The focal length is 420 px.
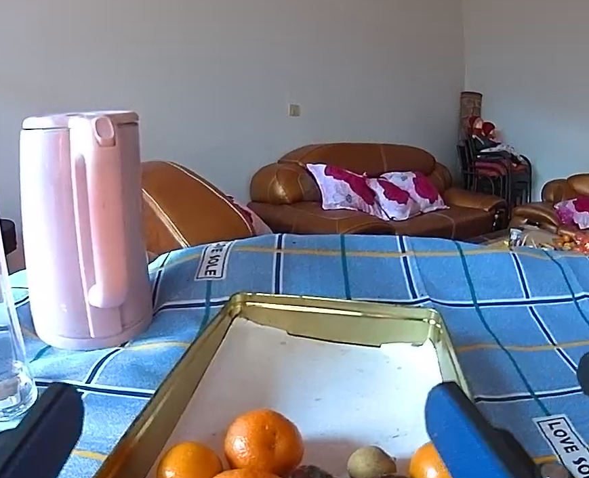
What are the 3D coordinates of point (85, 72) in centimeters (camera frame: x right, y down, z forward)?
(-117.0, -98.6, 202.4)

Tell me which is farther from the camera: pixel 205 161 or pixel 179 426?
pixel 205 161

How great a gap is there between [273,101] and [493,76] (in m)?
2.77

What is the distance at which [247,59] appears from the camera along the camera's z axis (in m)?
2.66

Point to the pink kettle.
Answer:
[85, 230]

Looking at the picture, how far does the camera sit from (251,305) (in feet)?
1.28

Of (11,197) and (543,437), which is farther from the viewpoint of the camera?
(11,197)

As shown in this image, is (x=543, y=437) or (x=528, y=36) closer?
(x=543, y=437)

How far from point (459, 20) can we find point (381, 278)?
4849mm

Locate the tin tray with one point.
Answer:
(129,454)

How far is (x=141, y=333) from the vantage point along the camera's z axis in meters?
0.40

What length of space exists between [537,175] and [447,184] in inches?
46.79

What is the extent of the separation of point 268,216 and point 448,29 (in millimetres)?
3228

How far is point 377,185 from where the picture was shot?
277.3 centimetres

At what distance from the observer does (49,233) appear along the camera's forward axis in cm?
32.7

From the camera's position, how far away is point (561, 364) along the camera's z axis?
0.34 m

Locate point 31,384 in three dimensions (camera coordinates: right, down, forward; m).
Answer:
(-0.213, 0.118, 0.273)

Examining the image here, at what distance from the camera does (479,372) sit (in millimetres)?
341

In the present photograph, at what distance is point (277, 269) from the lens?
18.70 inches
